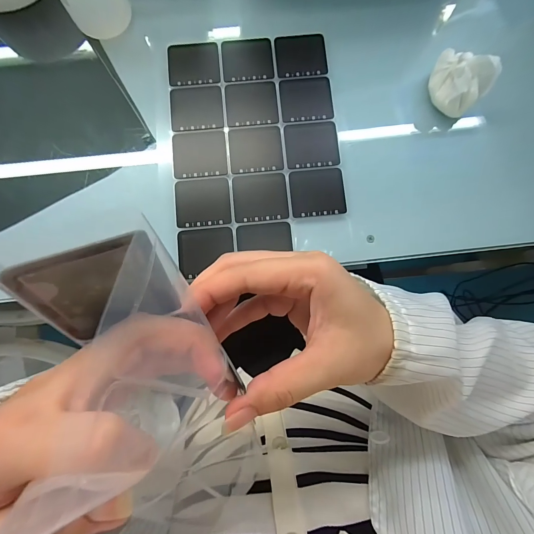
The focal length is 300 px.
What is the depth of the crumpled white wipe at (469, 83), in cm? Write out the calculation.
Edge pixels: (430, 74), (499, 74)
True size ≈ 6.9 cm
Size in the image = 499 - 430 = 69 px
Distance = focal length · true size / size in the image = 300 · 6.9 / 69 = 30.0 cm
